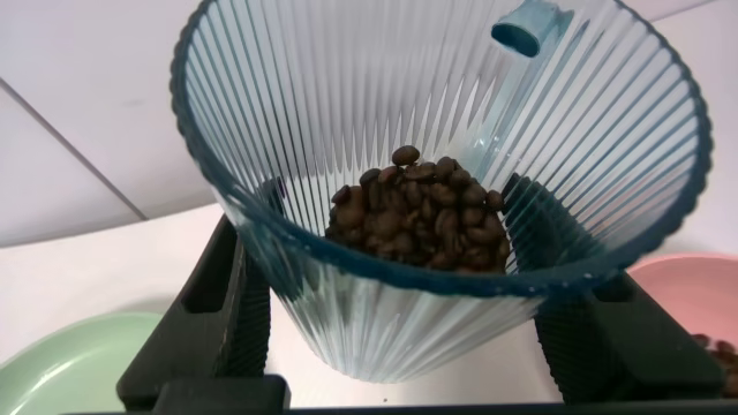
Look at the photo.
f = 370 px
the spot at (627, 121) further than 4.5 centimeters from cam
yes
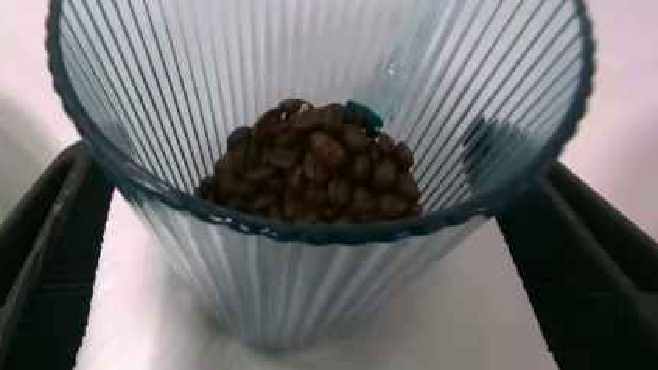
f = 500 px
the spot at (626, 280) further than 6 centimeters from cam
yes
